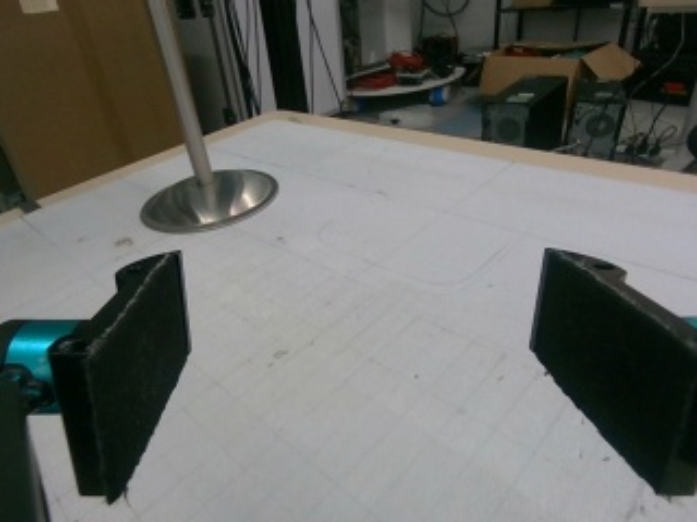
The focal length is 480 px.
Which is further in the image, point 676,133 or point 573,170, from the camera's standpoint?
point 676,133

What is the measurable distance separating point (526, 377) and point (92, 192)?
20.66 inches

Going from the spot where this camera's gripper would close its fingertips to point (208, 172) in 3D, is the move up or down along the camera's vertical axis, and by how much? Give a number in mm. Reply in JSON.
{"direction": "up", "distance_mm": 98}

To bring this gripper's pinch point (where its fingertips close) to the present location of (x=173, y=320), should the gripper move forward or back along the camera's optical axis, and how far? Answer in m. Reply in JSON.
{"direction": "back", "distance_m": 0.023}

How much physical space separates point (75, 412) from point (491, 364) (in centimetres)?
24.3

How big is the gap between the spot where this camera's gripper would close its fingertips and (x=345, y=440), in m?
0.149

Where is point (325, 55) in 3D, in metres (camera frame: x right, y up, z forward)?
(-0.123, 1.068, 2.445)

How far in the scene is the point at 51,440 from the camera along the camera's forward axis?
0.247 metres

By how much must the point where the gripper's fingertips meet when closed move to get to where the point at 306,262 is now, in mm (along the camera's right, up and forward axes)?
(-35, 6, 265)

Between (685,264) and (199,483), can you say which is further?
(685,264)

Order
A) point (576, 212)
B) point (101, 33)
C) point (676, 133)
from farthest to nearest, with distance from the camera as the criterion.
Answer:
point (676, 133)
point (101, 33)
point (576, 212)

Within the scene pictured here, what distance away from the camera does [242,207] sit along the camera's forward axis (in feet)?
1.531

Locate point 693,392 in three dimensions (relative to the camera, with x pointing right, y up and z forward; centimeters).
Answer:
(4.5, -1.7, 6.5)

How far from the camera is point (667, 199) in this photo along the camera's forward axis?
0.412 meters

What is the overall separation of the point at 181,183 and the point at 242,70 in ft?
3.335

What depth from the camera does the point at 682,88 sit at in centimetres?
231.5

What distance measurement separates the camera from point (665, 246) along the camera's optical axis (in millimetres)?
354

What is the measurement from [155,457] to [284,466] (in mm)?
68

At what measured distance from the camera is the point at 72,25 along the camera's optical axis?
1.524 meters

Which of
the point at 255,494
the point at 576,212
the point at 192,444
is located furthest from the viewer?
the point at 576,212

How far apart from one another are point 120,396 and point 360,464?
0.584ft

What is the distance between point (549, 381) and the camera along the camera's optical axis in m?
0.259

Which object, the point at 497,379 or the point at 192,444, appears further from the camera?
the point at 497,379

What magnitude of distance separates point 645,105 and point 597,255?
2426 millimetres

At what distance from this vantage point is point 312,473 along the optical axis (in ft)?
0.728

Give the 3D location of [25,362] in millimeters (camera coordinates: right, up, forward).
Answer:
(-49, -15, 68)

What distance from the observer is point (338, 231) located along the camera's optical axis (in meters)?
0.417
